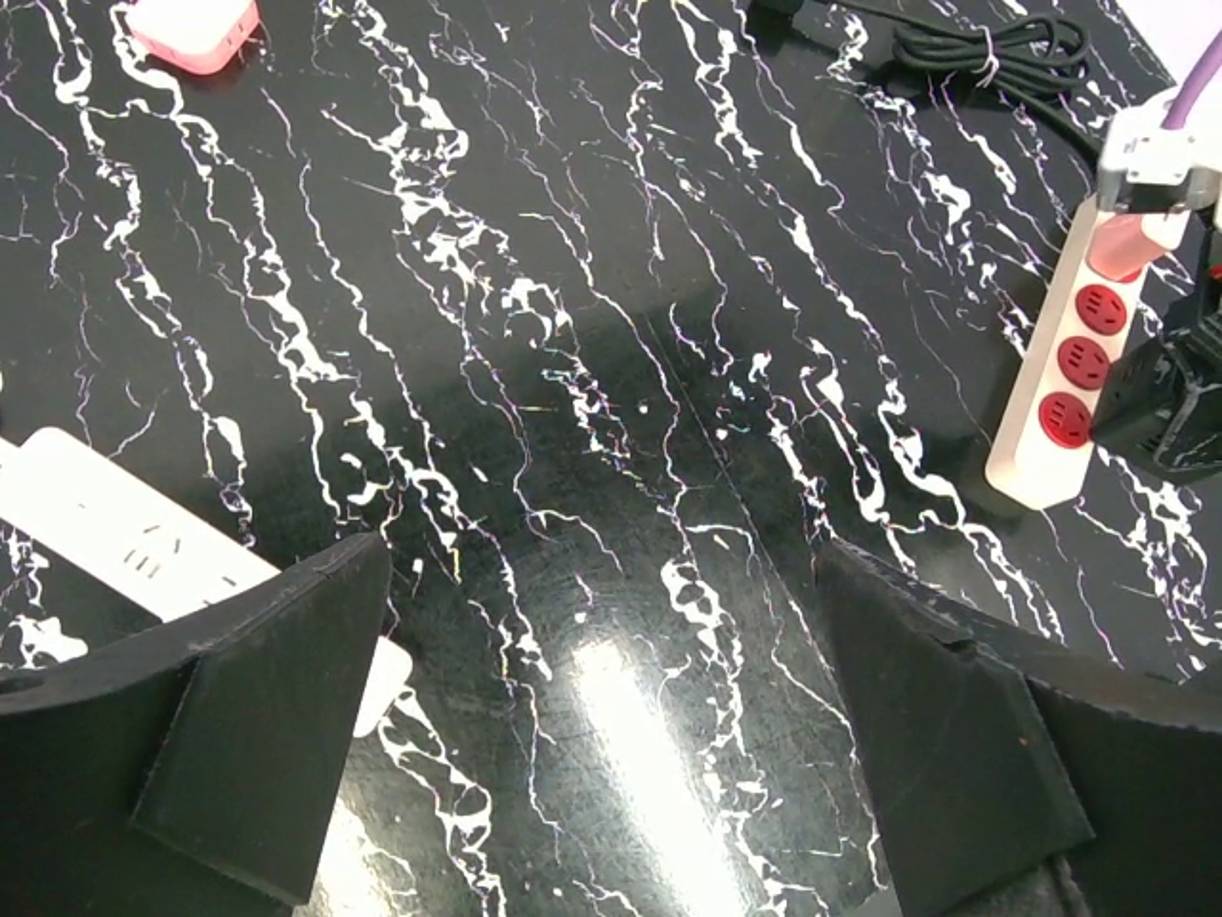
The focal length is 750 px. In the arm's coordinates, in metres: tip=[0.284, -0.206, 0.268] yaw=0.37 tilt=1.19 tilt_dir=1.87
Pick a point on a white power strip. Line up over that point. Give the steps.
White power strip: pixel (65, 495)
Where the gripper would land: (522, 654)
Error right in the image ≈ -0.210 m
Error up in the image ≈ 0.061 m
Image right, in the arm's axes = (cos(yaw), sin(yaw)) = (cos(0.37), sin(0.37)) = (0.932, 0.362)
Image up, in the arm's axes = (-sin(yaw), cos(yaw)) = (-0.362, 0.932)
Move = error right × image right + error up × image up = -0.210 × (0.932, 0.362) + 0.061 × (-0.362, 0.932) = (-0.218, -0.019) m
Target = tip + move = (0.284, -0.206) + (-0.218, -0.019) = (0.066, -0.225) m
Length of the move = √((-0.218)² + (-0.019)²) = 0.219 m
Lined up already (within 0.02 m)? 0.219 ≥ 0.02, so no
